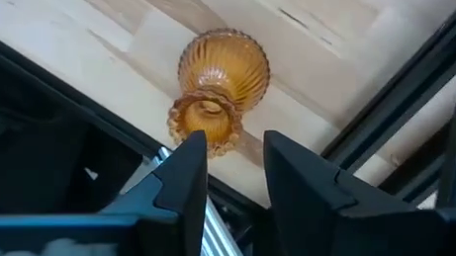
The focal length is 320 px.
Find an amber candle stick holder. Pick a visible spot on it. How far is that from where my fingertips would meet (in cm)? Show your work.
Where the fingertips would meet: at (243, 149), depth: about 10.9 cm
Amber candle stick holder: at (223, 66), depth: about 20.5 cm
Forward = object depth - fingertip depth = 20.5 - 10.9 = 9.6 cm
Right of the fingertips: about -0.3 cm
Down from the fingertips: about -3.6 cm
Distance = sqrt(forward^2 + right^2 + down^2) = sqrt(9.6^2 + (-0.3)^2 + (-3.6)^2) = 10.3 cm
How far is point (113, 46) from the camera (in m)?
0.253
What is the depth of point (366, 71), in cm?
22.8
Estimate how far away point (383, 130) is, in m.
0.225
